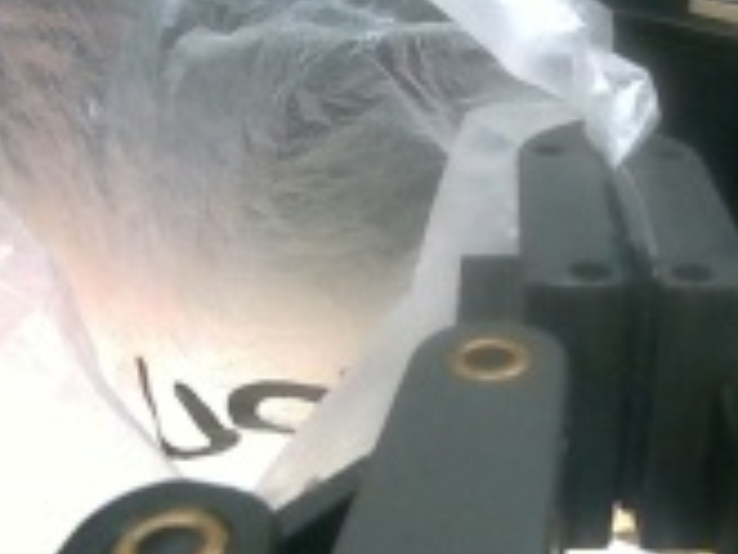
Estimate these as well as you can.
So how far away from us is the spot at 646,198 in this picture? [centimeters] A rough figure will do. Answer: 9 centimeters
So how far away from us is the spot at 38,194 in this picture? [centimeters] A rough figure will do. Answer: 19 centimeters
So how far away from us is the spot at 668,431 in this picture? [centimeters] A rough figure will do. Answer: 8 centimeters
